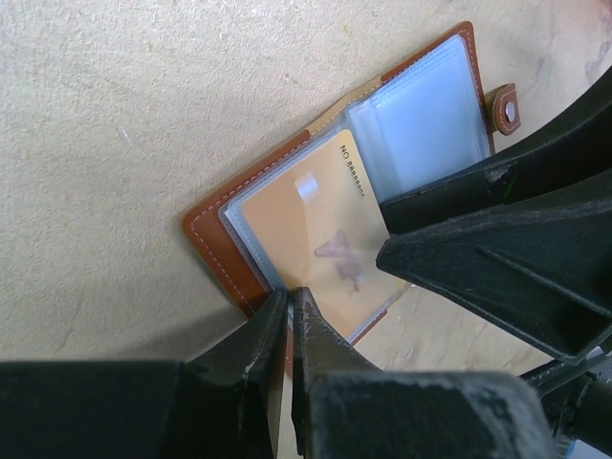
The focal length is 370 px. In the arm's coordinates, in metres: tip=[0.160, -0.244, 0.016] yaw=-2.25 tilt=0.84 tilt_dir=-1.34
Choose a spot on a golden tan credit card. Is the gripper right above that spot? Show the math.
Golden tan credit card: at (311, 234)
Where the gripper would land: (280, 289)
Offset right in the picture ~ 0.009 m
Offset up in the picture ~ 0.024 m
Picture right, in the arm's axes = (cos(yaw), sin(yaw)) = (cos(-2.25), sin(-2.25)) = (-0.628, -0.778)
Picture up, in the arm's axes = (-sin(yaw), cos(yaw)) = (0.778, -0.628)
Move = offset right * picture right + offset up * picture up = 0.009 * (-0.628, -0.778) + 0.024 * (0.778, -0.628) = (0.013, -0.022) m
Goal = tip + move = (0.160, -0.244) + (0.013, -0.022) = (0.173, -0.266) m
Distance to move = sqrt(0.013**2 + (-0.022)**2) = 0.026 m
Lined up (within 0.02 m)? 0.026 >= 0.02, so no
